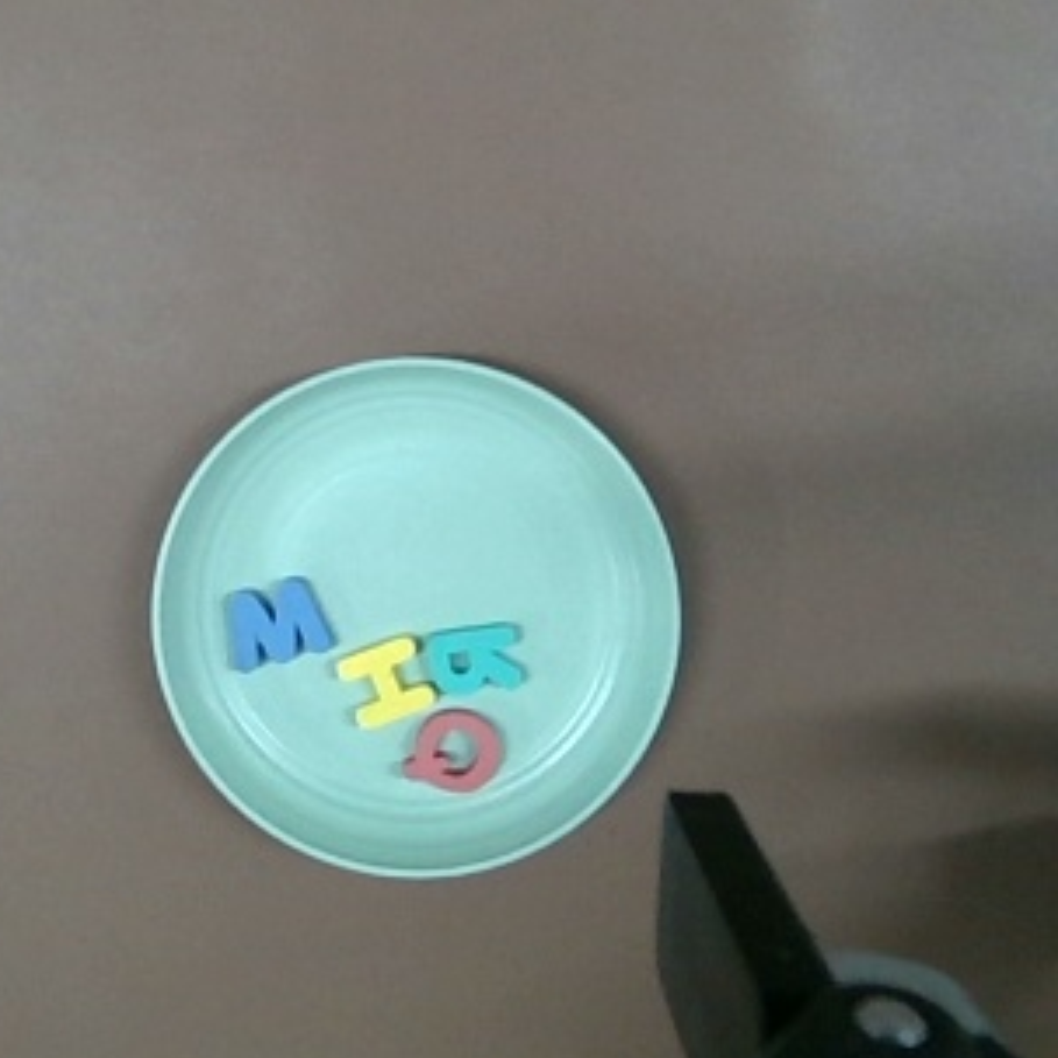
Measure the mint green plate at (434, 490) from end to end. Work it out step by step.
Real size ~ 19.9 cm
Opposite edges: (151, 618), (679, 618)
Apparent size = 679 - 151 = 528 px
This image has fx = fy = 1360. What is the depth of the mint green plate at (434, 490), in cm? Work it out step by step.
Depth = focal length * real size / apparent size = 1360 * 19.9 / 528 = 51.3 cm
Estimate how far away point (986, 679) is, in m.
0.526
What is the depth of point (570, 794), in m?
0.515
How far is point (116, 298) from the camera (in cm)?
53.9
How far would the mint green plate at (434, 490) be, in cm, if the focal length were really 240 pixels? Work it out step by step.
Depth = focal length * real size / apparent size = 240 * 19.9 / 528 = 9.0 cm
